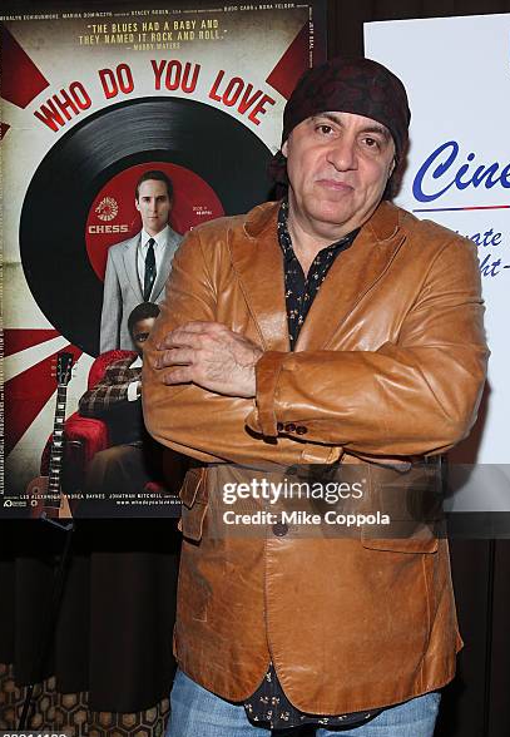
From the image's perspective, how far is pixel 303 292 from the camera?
145cm

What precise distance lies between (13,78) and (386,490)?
1339mm

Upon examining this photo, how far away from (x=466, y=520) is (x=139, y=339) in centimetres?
94

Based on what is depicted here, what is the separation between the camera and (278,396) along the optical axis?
129cm

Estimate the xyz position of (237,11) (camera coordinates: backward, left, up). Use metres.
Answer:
(-1.99, 0.04, 0.82)

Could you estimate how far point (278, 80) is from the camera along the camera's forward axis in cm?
200

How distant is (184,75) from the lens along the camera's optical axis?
2030 mm

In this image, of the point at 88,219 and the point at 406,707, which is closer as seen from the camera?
the point at 406,707

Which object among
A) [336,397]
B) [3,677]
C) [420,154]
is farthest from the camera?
[3,677]

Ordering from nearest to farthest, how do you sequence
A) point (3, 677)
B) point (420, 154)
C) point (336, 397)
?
point (336, 397)
point (420, 154)
point (3, 677)

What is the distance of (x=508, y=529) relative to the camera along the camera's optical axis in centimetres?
218

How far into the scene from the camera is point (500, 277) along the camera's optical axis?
2.01 metres

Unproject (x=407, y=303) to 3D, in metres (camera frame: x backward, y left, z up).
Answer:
(-1.39, -0.25, 0.10)

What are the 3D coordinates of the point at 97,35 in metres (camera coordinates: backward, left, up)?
(-2.03, 0.37, 0.78)

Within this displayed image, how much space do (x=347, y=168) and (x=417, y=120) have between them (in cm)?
67

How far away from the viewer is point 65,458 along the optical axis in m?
2.07

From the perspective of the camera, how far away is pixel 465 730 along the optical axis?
247 cm

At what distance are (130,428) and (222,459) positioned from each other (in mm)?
717

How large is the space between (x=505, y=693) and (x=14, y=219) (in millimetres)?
1844

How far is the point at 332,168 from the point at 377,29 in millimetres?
727

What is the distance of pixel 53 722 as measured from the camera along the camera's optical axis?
8.56ft

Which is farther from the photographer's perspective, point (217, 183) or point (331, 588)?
point (217, 183)
